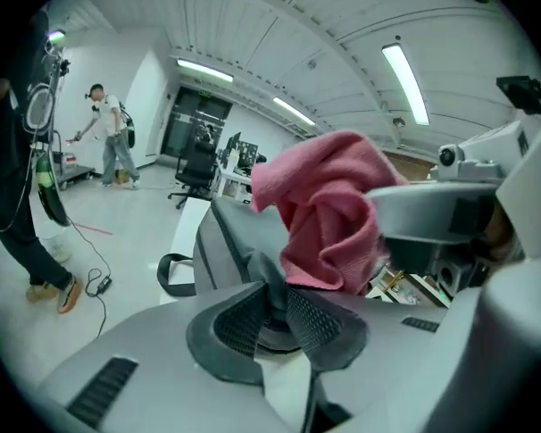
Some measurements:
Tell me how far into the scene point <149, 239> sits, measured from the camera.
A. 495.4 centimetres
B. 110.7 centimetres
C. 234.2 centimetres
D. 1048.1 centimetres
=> B.
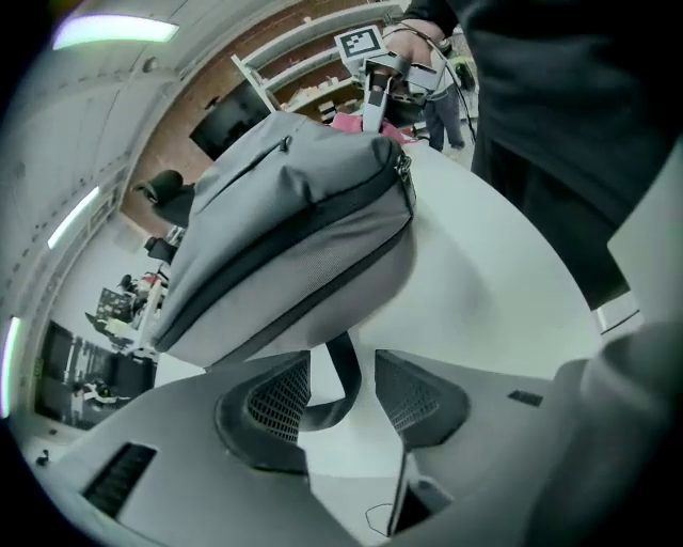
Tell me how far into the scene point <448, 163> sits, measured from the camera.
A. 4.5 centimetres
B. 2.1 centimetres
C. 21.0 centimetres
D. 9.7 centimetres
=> C.
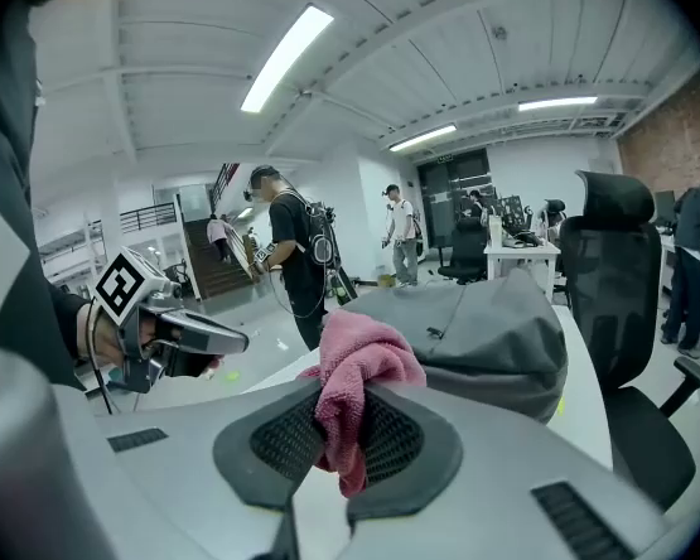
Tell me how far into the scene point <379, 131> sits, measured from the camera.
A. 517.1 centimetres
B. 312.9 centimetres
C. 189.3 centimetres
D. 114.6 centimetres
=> B.
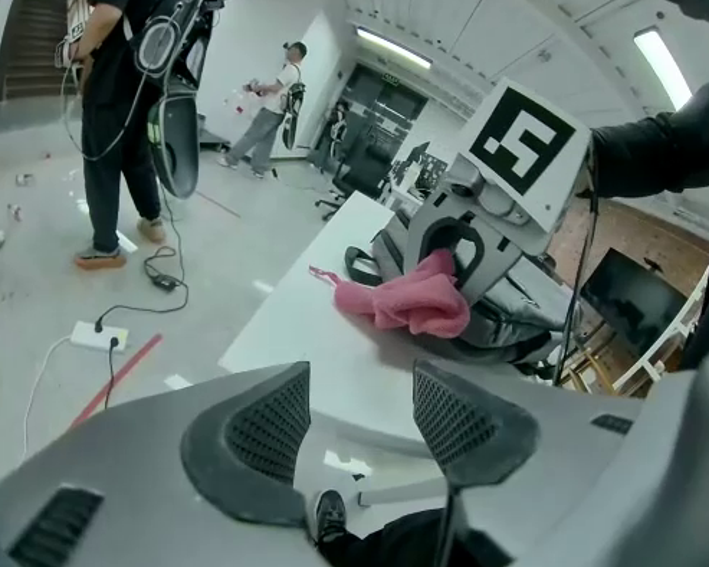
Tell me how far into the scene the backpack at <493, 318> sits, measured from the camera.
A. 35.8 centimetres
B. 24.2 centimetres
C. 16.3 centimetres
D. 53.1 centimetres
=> B.
